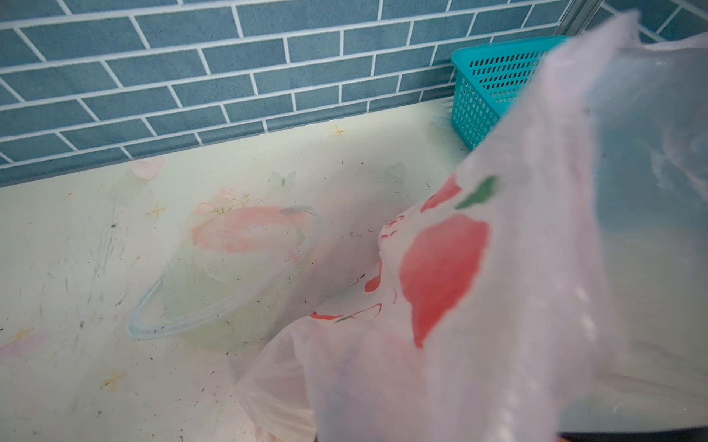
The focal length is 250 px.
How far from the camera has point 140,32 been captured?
324mm

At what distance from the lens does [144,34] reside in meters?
0.326

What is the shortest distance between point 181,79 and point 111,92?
0.321 feet

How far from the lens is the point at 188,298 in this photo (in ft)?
1.063

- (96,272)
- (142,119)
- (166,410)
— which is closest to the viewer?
(166,410)

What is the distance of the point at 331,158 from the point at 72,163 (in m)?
0.448

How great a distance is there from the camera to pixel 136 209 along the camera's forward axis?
38.4cm

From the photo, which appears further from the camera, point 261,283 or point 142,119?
point 142,119

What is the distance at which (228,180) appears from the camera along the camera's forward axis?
16.25 inches

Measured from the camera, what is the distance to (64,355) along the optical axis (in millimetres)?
291

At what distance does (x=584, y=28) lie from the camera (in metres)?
0.498

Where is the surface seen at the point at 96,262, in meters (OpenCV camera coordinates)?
(-0.346, 0.027, 0.344)

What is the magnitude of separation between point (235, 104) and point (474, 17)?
1.482 ft

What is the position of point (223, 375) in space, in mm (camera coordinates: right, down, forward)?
(-140, 144, 285)

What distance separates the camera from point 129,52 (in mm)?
336

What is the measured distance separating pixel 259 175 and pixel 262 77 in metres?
0.152

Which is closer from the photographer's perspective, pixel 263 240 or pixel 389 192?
pixel 263 240

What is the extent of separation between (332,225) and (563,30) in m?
0.620

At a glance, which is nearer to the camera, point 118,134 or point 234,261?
point 234,261

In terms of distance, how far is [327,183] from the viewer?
0.413 metres

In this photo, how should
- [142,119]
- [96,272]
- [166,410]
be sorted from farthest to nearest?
[142,119], [96,272], [166,410]

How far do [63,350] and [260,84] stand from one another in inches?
17.14

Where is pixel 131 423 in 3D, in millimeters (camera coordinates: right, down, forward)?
(-228, 181, 263)
